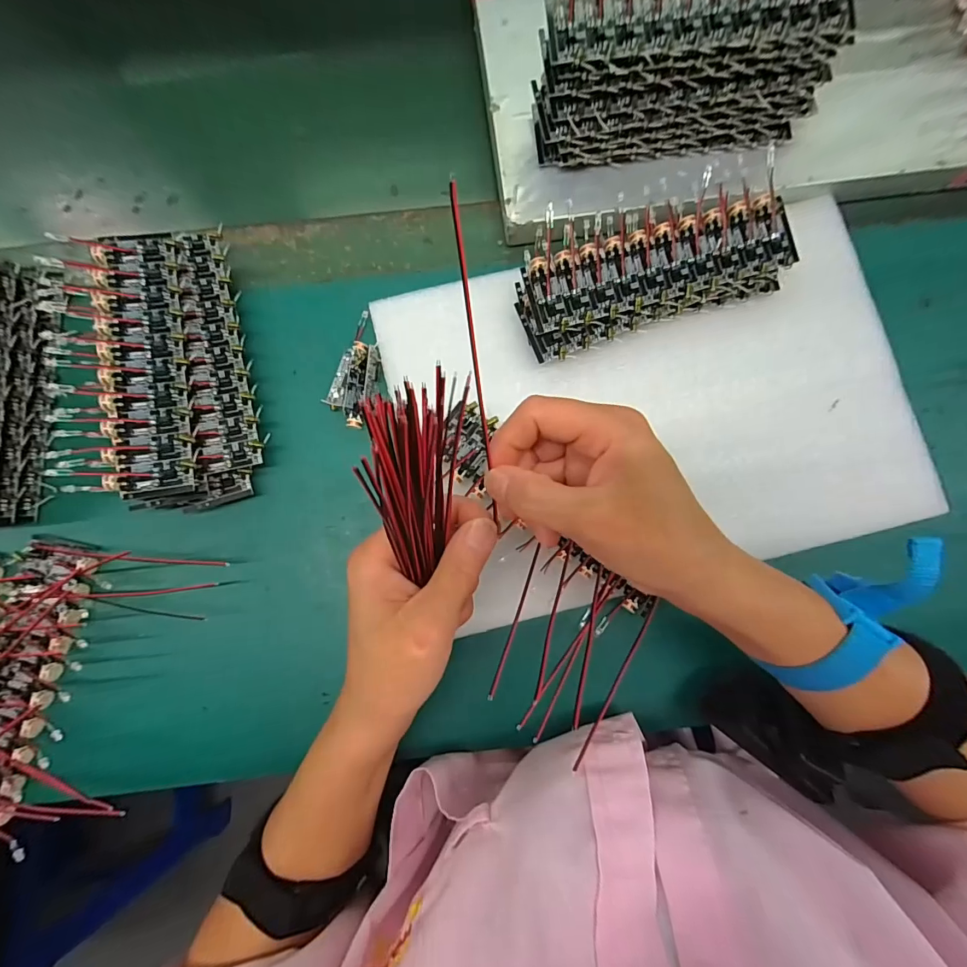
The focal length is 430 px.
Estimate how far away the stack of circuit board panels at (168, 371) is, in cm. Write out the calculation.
Opposite edges: (153, 234), (153, 508)
Real size ≈ 16.5 cm
Size in pixels = 508 - 234 = 274 px
Distance from the camera = focal length · real size / size in pixels = 430 · 16.5 / 274 = 25.9 cm
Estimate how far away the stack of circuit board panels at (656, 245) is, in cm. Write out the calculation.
Opposite edges: (515, 302), (789, 226)
Real size ≈ 17.7 cm
Size in pixels = √((789 - 515)² + (302 - 226)²) = 284 px
Distance from the camera = focal length · real size / size in pixels = 430 · 17.7 / 284 = 26.8 cm
